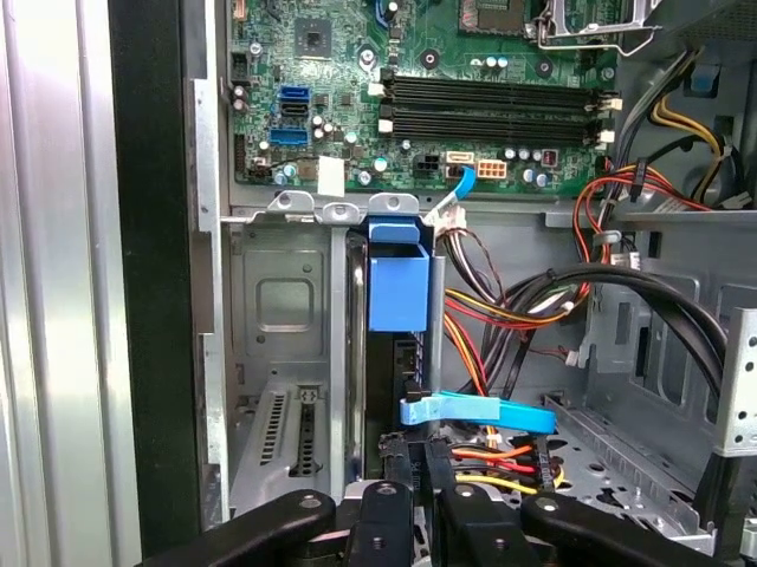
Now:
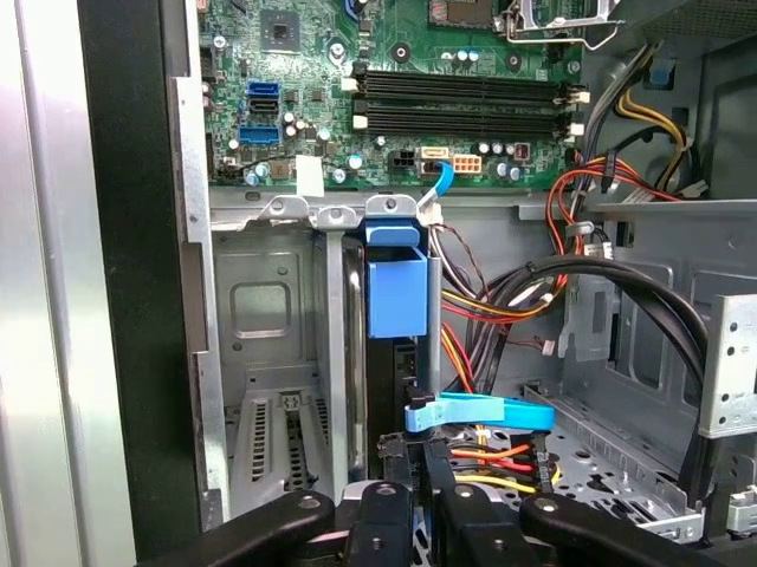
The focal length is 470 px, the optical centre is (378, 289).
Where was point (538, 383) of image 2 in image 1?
[561, 394]
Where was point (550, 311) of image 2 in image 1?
[575, 321]
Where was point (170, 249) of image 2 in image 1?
[181, 237]
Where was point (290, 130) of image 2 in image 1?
[318, 133]
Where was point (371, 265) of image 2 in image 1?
[373, 260]
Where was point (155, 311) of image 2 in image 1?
[165, 293]
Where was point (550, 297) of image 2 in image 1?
[571, 305]
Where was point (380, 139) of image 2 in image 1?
[405, 143]
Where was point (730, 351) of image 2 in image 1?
[748, 366]
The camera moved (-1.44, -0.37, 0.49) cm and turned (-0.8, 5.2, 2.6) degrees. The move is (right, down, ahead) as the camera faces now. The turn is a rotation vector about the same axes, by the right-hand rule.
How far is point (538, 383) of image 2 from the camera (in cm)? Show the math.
Match in image 1: (561, 394)
Lens distortion: small
With the camera's turn undone = (561, 394) rotated by (0.8, -5.2, -2.6) degrees = (517, 377)
Shift in x = 517 − 538 = -21 px
Pixels from centre = 517 − 378 = 139 px
Depth = (focal length × move right − pixels from centre × move ahead) ÷ shift = (470 × (-1.44) − 139 × 0.49) ÷ (-21) = (-676.8 − 68.11) ÷ (-21) = -744.91 ÷ (-21) = 35.5 cm
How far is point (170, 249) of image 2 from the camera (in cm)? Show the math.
Match in image 1: (181, 237)
Lens distortion: small
With the camera's turn undone = (181, 237) rotated by (0.8, -5.2, -2.6) degrees = (126, 238)
Shift in x = 126 − 170 = -44 px
Pixels from centre = 126 − 378 = -252 px
Depth = (focal length × move right − pixels from centre × move ahead) ÷ shift = (470 × (-1.44) − (-252) × 0.49) ÷ (-44) = (-676.8 − (-123.48)) ÷ (-44) = -553.32 ÷ (-44) = 12.6 cm
